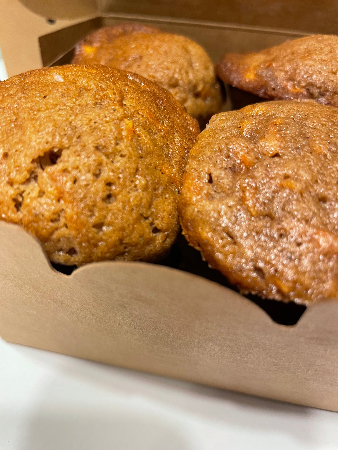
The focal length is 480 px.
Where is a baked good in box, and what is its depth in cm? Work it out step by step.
Pixel: (159, 64)
Edge pixels: (89, 36), (221, 94)
Apparent size = √((221 − 89)² + (94 − 36)²) = 144 px
True size ≈ 7.0 cm
Depth = focal length × true size / apparent size = 480 × 7.0 / 144 = 23.3 cm
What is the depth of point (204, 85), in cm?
23.2
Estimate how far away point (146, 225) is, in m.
0.162
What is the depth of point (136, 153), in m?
0.163
